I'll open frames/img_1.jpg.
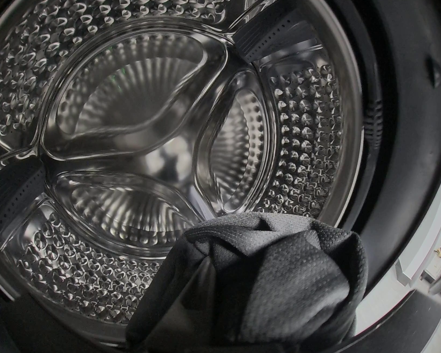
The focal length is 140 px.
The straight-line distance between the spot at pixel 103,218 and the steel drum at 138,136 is 0.182m.
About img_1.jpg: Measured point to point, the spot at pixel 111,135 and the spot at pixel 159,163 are 0.096m apart.
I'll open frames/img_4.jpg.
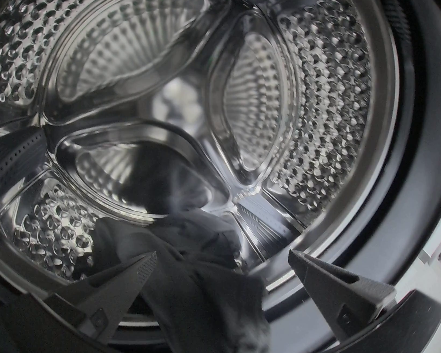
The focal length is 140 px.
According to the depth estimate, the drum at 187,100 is 0.209m from the camera.
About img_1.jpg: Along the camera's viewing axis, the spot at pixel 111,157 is 0.201m out.
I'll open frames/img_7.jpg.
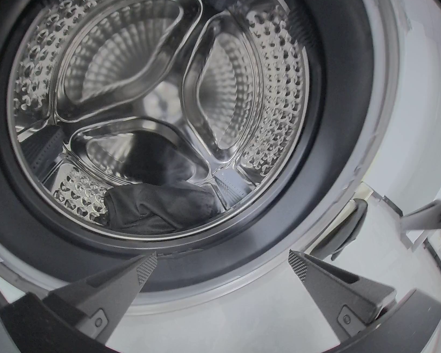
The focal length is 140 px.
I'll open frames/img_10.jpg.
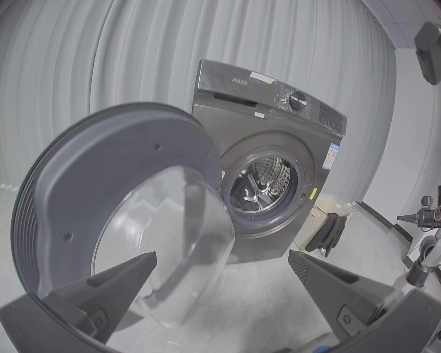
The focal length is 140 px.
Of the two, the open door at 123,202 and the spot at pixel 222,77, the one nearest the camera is the open door at 123,202.
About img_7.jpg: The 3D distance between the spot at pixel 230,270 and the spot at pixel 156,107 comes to 0.324m.
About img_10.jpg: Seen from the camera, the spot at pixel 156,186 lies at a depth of 0.171m.
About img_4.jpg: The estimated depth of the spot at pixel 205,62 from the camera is 0.189m.
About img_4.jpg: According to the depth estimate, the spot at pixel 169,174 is 0.269m from the camera.
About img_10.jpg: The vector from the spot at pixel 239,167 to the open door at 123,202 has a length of 0.362m.
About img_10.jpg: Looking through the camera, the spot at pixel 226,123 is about 0.379m away.
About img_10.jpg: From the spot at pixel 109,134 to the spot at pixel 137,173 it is 0.053m.
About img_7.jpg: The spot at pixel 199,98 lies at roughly 0.298m from the camera.
